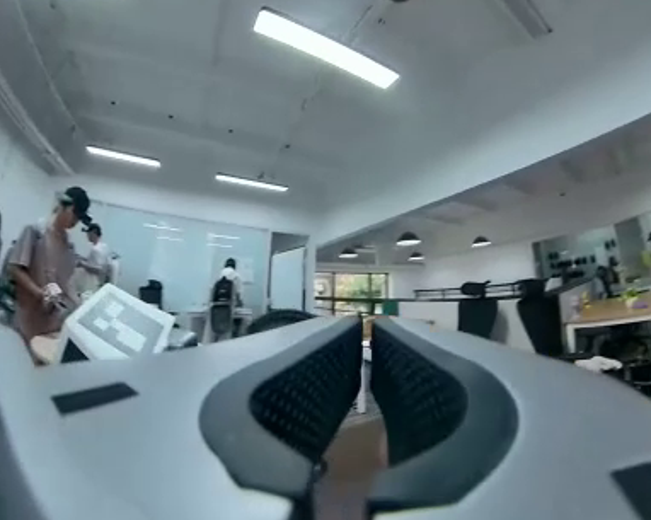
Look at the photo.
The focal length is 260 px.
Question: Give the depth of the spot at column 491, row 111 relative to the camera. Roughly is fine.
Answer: 2.0 m

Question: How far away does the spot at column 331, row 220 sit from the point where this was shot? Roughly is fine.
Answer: 5.4 m

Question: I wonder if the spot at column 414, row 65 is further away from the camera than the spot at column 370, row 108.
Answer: No

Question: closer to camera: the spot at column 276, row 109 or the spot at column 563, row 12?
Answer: The spot at column 563, row 12

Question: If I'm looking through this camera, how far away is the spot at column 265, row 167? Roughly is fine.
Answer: 5.4 m

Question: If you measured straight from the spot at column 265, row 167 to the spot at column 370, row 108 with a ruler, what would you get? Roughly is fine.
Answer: 2.9 m

